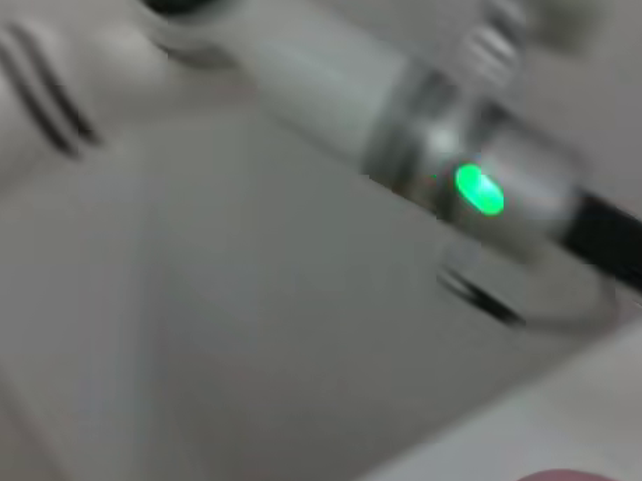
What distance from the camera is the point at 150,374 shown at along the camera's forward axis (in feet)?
4.14

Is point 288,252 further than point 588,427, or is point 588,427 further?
point 288,252

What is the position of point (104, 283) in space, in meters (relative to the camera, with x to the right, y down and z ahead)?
(-0.303, 0.060, 1.203)

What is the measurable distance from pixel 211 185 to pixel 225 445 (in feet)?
1.40

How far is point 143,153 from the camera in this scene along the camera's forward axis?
112.5 centimetres

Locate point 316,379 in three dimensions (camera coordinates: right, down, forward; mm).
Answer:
(-6, 209, 1272)

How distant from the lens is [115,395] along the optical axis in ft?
4.17

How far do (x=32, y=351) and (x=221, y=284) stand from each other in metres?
0.29

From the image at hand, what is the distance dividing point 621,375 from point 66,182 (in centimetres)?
78.1

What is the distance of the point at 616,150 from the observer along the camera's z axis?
0.93m

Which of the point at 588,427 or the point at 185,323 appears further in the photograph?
the point at 185,323

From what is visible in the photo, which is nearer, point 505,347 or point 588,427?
point 588,427

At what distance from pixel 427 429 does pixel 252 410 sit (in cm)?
27.0

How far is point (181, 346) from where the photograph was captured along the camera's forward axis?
1250 millimetres

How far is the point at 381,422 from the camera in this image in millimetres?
1291

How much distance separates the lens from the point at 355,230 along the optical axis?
1180mm

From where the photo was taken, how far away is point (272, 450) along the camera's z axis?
4.345 ft

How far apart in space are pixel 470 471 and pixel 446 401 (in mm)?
657

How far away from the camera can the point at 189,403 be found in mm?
1287

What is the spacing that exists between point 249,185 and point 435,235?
26.6cm

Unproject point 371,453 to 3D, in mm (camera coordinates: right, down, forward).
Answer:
(78, 332, 1315)
